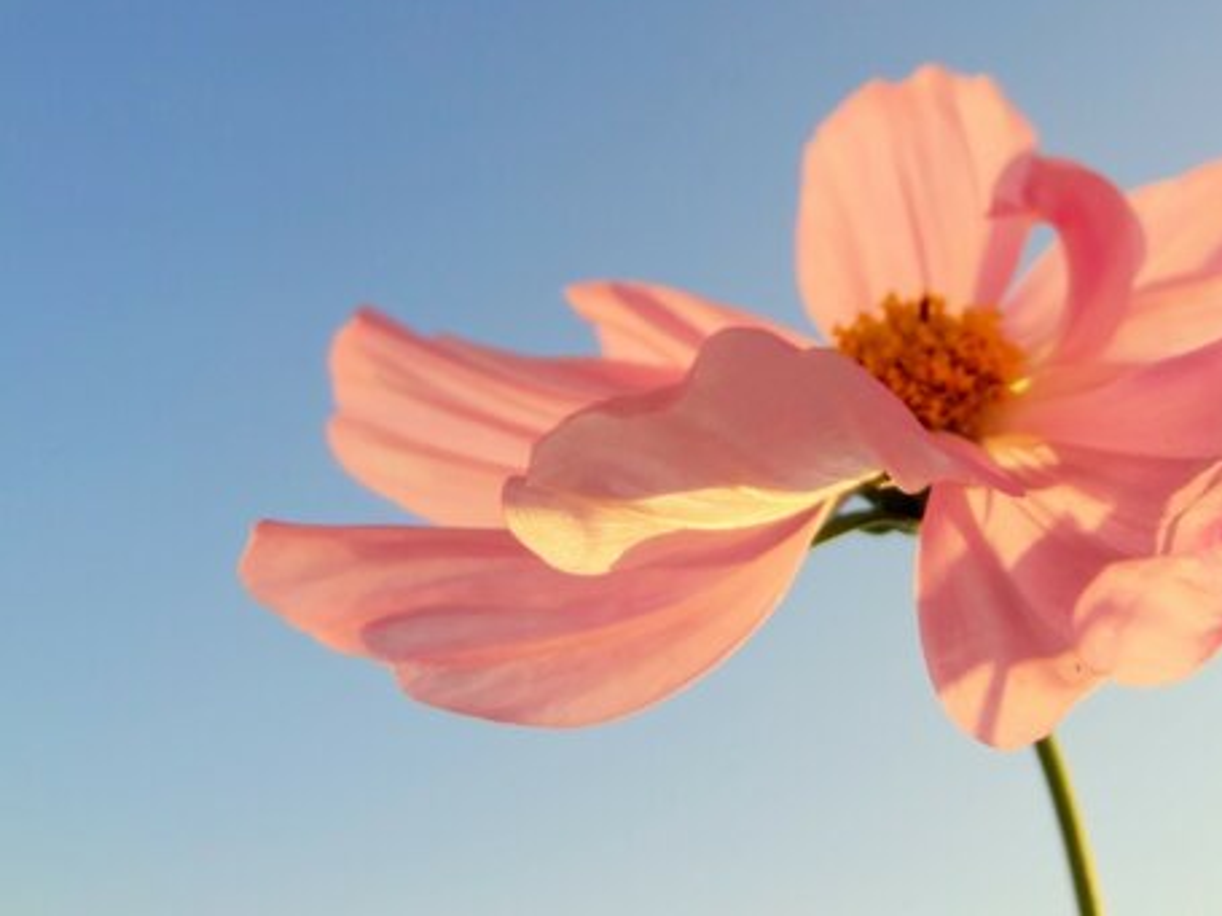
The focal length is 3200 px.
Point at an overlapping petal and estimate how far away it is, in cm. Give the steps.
Pixel: (527, 611)
Endpoints: (253, 594), (764, 616)
Size in the image = sqrt((764 - 253)^2 + (616 - 594)^2) = 511 px
Actual size ≈ 2.8 cm
Depth = focal length * actual size / size in the image = 3200 * 2.8 / 511 = 17.5 cm
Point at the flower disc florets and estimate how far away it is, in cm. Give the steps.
Pixel: (935, 358)
Endpoints: (833, 329), (1008, 388)
Size in the image = sqrt((1008 - 833)^2 + (388 - 329)^2) = 185 px
Actual size ≈ 1.2 cm
Depth = focal length * actual size / size in the image = 3200 * 1.2 / 185 = 20.8 cm
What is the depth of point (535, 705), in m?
0.172
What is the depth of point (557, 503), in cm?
16.0
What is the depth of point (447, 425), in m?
0.193
